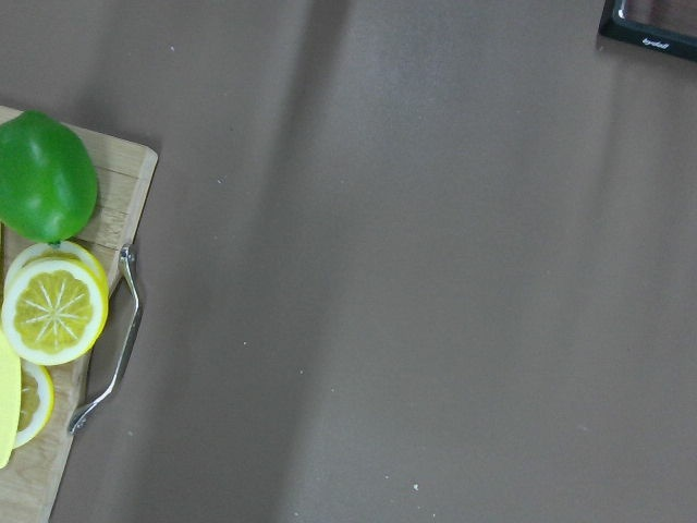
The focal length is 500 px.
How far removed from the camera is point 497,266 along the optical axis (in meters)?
0.317

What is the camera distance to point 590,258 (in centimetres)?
31.6

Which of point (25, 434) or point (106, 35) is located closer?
point (25, 434)

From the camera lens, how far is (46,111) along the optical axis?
32.4 centimetres

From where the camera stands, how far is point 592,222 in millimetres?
317

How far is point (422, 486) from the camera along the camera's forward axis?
31.0 cm

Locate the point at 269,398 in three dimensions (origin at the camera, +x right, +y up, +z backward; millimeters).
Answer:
(-50, -86, -314)

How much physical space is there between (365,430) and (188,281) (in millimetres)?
144

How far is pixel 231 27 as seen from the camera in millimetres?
326

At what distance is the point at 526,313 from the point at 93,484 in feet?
0.950

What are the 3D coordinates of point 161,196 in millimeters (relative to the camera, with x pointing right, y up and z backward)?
(-120, 40, -321)

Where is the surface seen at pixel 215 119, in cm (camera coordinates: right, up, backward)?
(-8.6, 9.0, -32.3)

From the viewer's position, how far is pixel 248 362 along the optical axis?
0.315 metres

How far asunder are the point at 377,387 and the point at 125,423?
0.158 meters

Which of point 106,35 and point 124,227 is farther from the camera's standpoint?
point 106,35

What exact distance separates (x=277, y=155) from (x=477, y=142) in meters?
0.128

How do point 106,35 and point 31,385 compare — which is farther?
point 106,35

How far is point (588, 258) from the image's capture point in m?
0.316

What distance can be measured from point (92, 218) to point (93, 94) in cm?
8.5

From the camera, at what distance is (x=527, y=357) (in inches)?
12.34

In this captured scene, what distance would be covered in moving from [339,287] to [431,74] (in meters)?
0.149
